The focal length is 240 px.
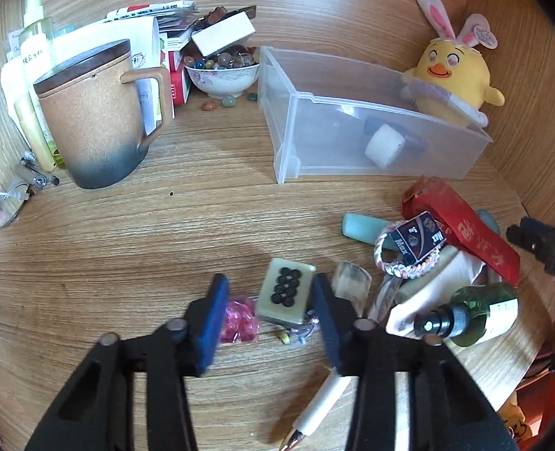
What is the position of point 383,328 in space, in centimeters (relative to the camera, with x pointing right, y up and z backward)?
(3.8, -3.7, -7.2)

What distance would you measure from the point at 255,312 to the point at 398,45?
1.600 ft

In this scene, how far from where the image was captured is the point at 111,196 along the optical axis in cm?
16.5

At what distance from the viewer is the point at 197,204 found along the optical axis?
169 millimetres

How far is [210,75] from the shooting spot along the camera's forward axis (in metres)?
0.227

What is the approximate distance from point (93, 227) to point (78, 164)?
2.13 inches

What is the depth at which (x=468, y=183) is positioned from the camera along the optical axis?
0.239 metres

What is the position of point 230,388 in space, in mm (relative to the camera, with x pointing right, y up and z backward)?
(-24, -85, -99)

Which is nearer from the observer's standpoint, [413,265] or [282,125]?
[413,265]

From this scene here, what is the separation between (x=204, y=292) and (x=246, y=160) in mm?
124

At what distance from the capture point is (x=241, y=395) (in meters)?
0.098

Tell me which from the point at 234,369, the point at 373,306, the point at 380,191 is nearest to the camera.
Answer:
the point at 234,369

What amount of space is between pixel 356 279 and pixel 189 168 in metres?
0.160

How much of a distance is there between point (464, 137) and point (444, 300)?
0.170 m

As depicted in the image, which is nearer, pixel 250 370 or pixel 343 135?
pixel 250 370

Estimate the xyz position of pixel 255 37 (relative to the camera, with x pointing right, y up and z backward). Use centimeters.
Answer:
(-3.1, 28.5, -27.3)

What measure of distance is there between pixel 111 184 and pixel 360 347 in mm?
217

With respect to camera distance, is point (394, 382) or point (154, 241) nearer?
point (394, 382)

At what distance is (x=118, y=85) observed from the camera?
0.118 meters

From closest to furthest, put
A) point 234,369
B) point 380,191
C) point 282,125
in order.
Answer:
point 234,369, point 282,125, point 380,191

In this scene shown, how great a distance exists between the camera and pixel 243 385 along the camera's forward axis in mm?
102

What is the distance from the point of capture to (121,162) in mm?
161

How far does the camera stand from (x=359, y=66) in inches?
9.75
